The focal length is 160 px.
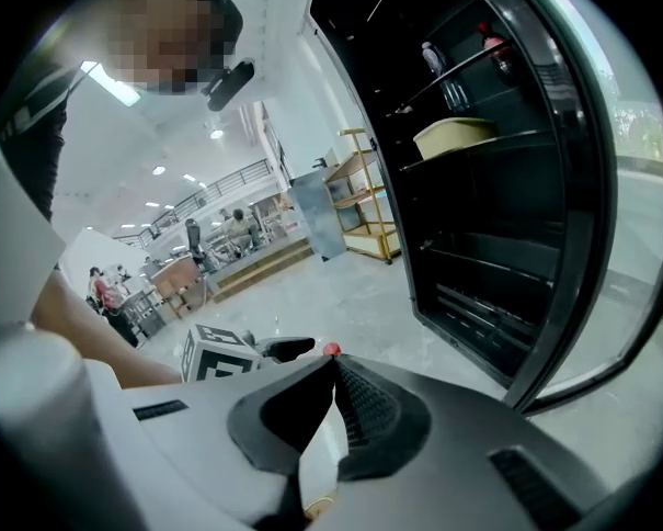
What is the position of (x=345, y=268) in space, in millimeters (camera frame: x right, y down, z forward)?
(109, 21, 1266)

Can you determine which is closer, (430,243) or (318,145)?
(430,243)

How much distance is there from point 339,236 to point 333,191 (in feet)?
1.423

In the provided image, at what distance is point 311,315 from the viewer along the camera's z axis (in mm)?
847

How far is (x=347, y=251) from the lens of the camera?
1.645 m

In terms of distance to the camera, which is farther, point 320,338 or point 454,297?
point 320,338

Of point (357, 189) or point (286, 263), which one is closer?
point (357, 189)

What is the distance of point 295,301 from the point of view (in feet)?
3.558

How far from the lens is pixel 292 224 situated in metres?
2.385

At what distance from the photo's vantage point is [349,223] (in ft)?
5.272

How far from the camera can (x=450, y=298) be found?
0.389 metres

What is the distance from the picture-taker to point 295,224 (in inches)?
93.52

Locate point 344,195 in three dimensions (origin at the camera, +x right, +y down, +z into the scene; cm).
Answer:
(12.4, -67.4, 153.1)

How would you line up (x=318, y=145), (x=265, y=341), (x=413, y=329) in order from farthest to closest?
(x=318, y=145)
(x=413, y=329)
(x=265, y=341)

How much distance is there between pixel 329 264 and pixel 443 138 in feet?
4.352

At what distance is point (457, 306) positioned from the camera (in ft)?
1.196

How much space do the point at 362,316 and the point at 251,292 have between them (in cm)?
145.7

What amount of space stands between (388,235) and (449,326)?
70.5 cm

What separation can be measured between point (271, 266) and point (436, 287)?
6.449 ft

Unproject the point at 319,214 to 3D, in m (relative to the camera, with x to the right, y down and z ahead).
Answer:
(-0.114, -0.480, 1.520)

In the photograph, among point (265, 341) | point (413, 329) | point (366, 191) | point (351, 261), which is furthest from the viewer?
point (351, 261)

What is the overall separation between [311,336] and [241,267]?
2037mm

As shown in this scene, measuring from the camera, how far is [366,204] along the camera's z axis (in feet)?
4.860
